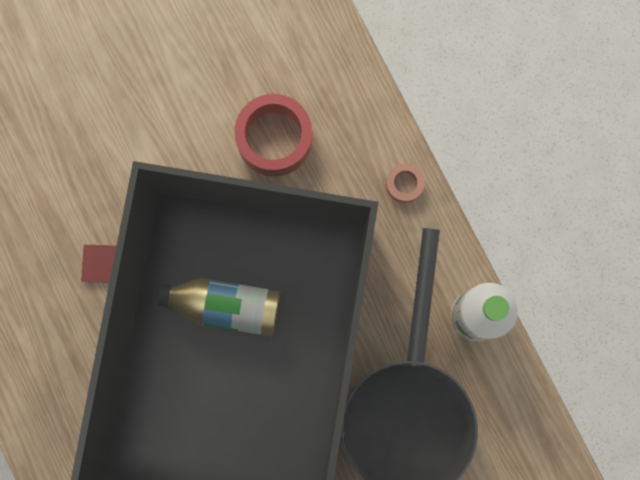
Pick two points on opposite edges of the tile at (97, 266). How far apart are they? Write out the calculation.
Physical span ≈ 5.0 cm
Endpoints: (97, 282), (99, 245)
Span in the image = sqrt((99 - 97)^2 + (282 - 245)^2) = 37 px
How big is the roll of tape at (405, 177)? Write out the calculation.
Physical span ≈ 5.3 cm
Endpoints: (405, 163), (405, 202)
Span in the image = 202 - 163 = 39 px
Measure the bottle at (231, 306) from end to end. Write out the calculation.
Physical span ≈ 15.6 cm
Endpoints: (159, 294), (276, 314)
Span in the image = sqrt((276 - 159)^2 + (314 - 294)^2) = 119 px
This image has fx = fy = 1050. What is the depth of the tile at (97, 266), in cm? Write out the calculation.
Distance = focal length * physical span / span in the image = 1050 * 5.0 / 37 = 141.9 cm
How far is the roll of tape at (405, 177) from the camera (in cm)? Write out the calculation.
Distance = focal length * physical span / span in the image = 1050 * 5.3 / 39 = 142.7 cm
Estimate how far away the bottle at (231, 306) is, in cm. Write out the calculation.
Distance = focal length * physical span / span in the image = 1050 * 15.6 / 119 = 137.6 cm
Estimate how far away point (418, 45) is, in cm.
242.4
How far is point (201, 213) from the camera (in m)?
1.420
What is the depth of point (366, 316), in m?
1.406
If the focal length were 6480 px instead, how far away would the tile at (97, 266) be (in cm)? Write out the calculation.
Distance = focal length * physical span / span in the image = 6480 * 5.0 / 37 = 875.7 cm
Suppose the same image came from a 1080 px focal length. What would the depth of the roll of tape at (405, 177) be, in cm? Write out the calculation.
Distance = focal length * physical span / span in the image = 1080 * 5.3 / 39 = 146.8 cm
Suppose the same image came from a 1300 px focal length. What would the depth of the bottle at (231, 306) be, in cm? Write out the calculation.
Distance = focal length * physical span / span in the image = 1300 * 15.6 / 119 = 170.4 cm
